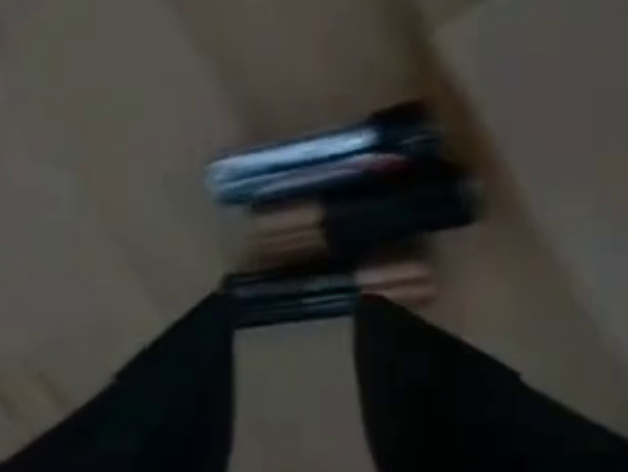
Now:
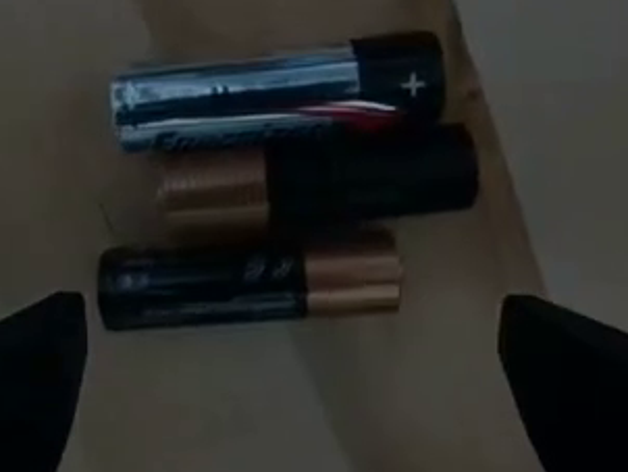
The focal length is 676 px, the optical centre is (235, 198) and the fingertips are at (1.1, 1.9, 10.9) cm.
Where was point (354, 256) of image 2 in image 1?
[390, 266]
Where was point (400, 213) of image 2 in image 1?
[420, 230]
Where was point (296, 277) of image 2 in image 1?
[352, 284]
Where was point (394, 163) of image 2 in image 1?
[406, 195]
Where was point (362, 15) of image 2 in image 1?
[379, 91]
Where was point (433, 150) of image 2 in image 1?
[434, 183]
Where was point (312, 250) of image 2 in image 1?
[361, 263]
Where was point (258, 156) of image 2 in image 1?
[316, 199]
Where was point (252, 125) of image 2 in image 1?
[310, 179]
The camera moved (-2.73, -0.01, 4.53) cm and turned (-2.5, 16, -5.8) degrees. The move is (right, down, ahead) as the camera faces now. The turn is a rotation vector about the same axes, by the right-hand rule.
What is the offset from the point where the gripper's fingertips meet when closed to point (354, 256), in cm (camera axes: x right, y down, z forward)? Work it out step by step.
In image 1: (390, 266)
Lens distortion: small
Without the rotation = (390, 266) rotated by (2.5, -16, 5.8) degrees = (193, 240)
Shift in x = 193 - 354 = -161 px
Pixels from centre = 193 - 235 = -42 px
Depth = (focal length · move right - pixels from centre · move ahead) / shift = (676 · (-2.73) - (-42) · 4.53) / (-161) = (-1845.48 - (-190.26)) / (-161) = -1655.22 / (-161) = 10.3 cm
Right of the camera = (x - centre x) · depth / focal length = (354 - 235) · 10.3 / 676 = 1.8 cm
Down from the camera = (y - centre y) · depth / focal length = (256 - 198) · 10.3 / 676 = 0.9 cm
Offset = (right, down, depth) - fingertips = (1.8, 0.9, 10.3) - (1.1, 1.9, 10.9) = (0.7, -1.0, -0.6) cm
Would closing now pinch that exact spot? maybe
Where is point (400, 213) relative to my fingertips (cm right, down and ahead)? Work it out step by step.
In image 1: (420, 230)
Lens distortion: small
Without the rotation = (420, 230) rotated by (2.5, -16, 5.8) degrees = (224, 208)
Shift in x = 224 - 400 = -176 px
Pixels from centre = 224 - 235 = -11 px
Depth = (focal length · move right - pixels from centre · move ahead) / shift = (676 · (-2.73) - (-11) · 4.53) / (-176) = (-1845.48 - (-49.83)) / (-176) = -1795.65 / (-176) = 10.2 cm
Right of the camera = (x - centre x) · depth / focal length = (400 - 235) · 10.2 / 676 = 2.5 cm
Down from the camera = (y - centre y) · depth / focal length = (213 - 198) · 10.2 / 676 = 0.2 cm
Offset = (right, down, depth) - fingertips = (2.5, 0.2, 10.2) - (1.1, 1.9, 10.9) = (1.4, -1.7, -0.7) cm
Would closing now pinch that exact spot? maybe
